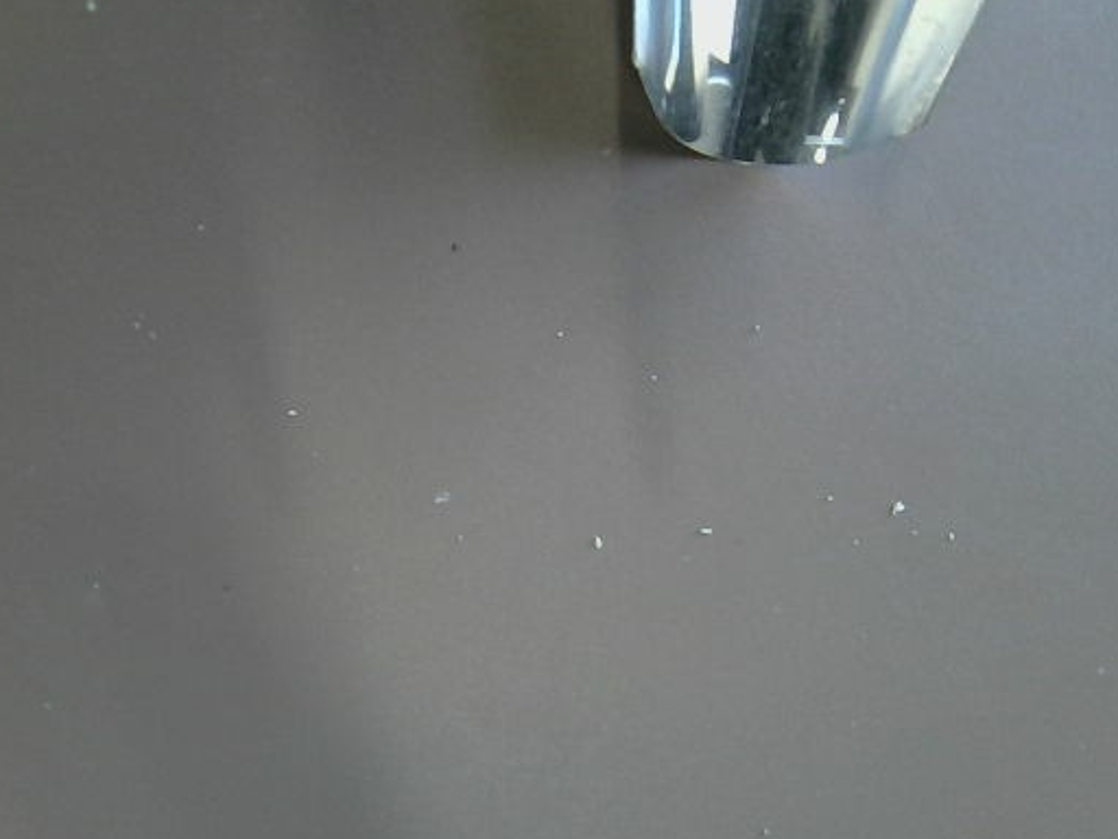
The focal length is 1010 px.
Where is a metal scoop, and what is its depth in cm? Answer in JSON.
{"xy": [771, 57], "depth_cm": 22.9}
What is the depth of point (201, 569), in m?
0.260
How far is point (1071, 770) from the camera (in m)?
0.297
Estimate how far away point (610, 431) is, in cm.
26.2
